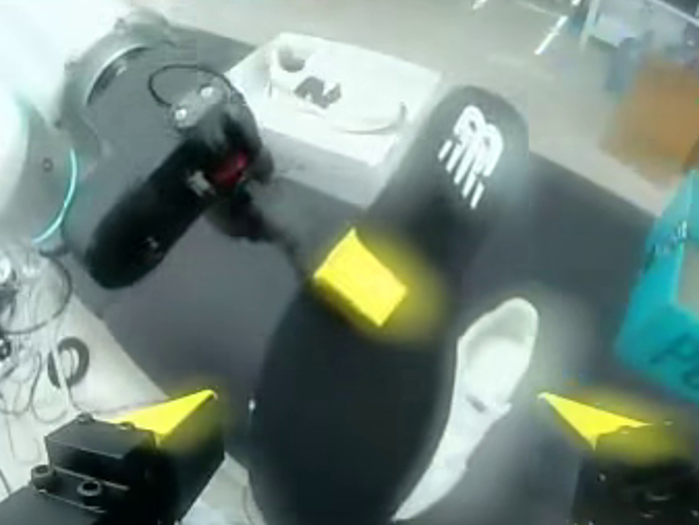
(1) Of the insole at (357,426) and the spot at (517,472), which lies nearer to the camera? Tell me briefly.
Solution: Going with the insole at (357,426).
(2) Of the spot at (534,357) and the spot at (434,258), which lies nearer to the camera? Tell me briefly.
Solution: Going with the spot at (434,258).
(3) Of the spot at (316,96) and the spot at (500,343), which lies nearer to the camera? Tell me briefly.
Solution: Going with the spot at (500,343).
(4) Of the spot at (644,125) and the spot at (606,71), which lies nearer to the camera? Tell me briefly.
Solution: Going with the spot at (644,125).
